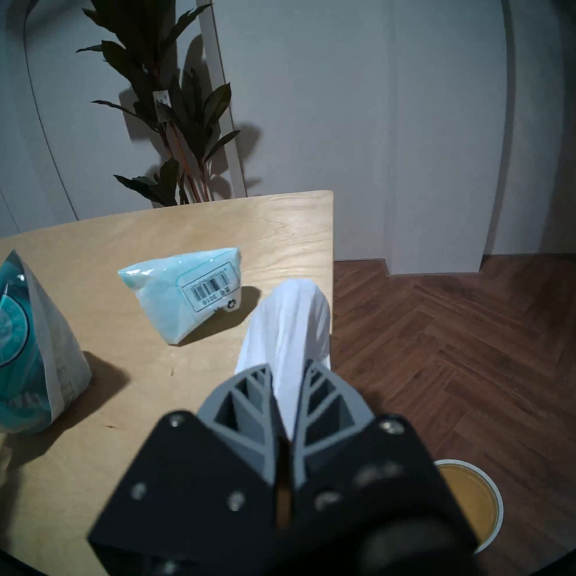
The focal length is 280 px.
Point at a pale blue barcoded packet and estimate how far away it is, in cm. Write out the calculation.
Location: (181, 289)
Endpoints: (143, 309), (240, 253)
Size in pixels = √((240 − 143)² + (309 − 253)²) = 112 px
Actual size ≈ 7.4 cm
Distance = focal length × actual size ÷ size in pixels = 280 × 7.4 ÷ 112 = 18.5 cm
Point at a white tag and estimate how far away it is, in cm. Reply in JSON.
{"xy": [160, 97], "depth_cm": 106.0}
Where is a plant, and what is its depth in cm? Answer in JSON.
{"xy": [145, 61], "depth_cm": 95.4}
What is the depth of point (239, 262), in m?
0.20
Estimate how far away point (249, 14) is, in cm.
110.8
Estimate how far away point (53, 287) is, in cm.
29.8
